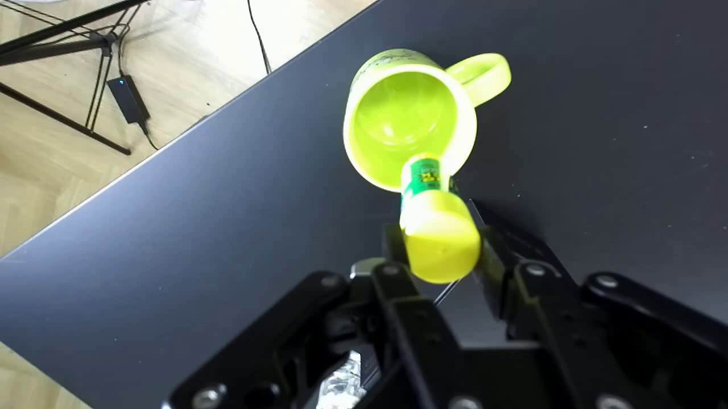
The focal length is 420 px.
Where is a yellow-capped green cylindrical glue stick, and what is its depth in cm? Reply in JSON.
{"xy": [441, 233], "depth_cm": 15.8}
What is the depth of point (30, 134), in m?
1.161
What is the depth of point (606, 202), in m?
0.403
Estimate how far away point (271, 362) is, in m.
0.088
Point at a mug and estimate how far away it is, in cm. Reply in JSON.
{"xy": [413, 101], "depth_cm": 33.8}
